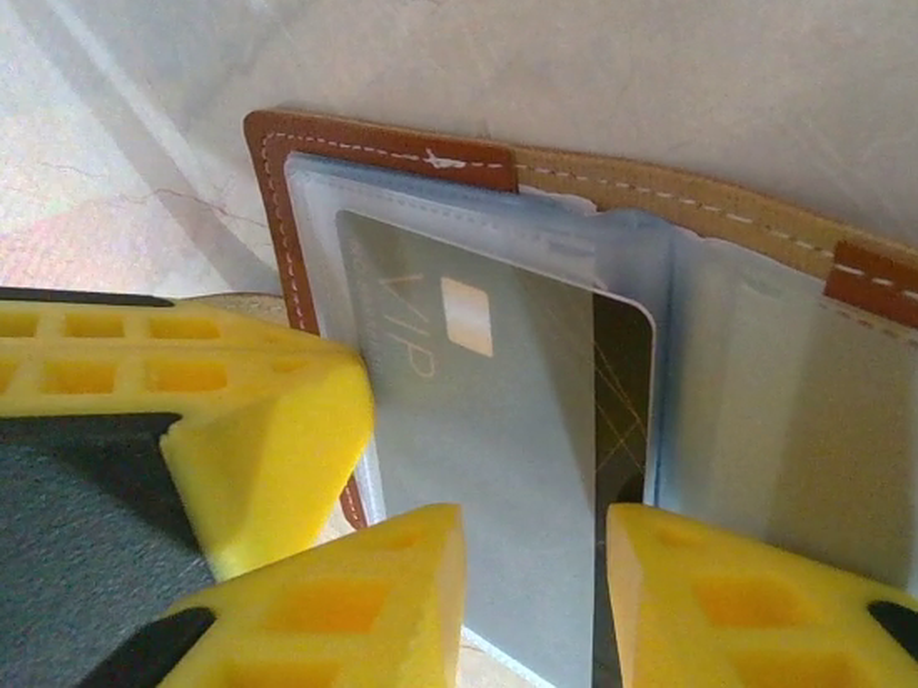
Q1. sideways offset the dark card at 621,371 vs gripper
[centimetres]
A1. 1.0 centimetres right.

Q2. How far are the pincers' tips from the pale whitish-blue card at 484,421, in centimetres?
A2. 1.8 centimetres.

